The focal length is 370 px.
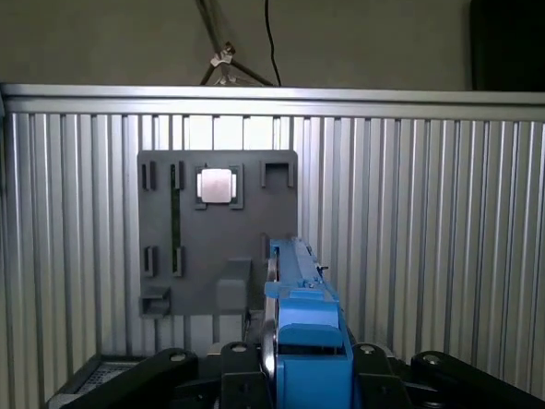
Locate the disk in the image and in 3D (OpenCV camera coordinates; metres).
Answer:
(305,329), at (0.010, 0.039, 0.114)

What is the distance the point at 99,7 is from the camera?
127.6 centimetres

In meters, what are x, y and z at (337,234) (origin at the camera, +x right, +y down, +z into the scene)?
(0.085, 0.040, 0.484)

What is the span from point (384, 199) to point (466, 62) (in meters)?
1.099

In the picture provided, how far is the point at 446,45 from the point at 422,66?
11.5 cm

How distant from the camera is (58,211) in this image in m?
0.468

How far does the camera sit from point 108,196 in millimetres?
470

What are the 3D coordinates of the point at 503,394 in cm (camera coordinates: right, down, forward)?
(6.0, 4.9, 9.3)

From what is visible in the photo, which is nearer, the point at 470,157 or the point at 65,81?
the point at 470,157

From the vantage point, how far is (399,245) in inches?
19.21

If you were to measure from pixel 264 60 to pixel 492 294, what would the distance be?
1062 mm

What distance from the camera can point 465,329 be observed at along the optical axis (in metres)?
0.496

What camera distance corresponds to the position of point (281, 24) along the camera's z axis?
1290mm

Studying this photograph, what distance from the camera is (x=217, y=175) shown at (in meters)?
0.454

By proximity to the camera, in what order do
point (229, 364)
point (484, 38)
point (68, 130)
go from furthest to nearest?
point (484, 38) → point (68, 130) → point (229, 364)

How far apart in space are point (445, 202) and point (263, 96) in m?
0.279

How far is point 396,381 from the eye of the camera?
95 mm

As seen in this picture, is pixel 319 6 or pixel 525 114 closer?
pixel 525 114
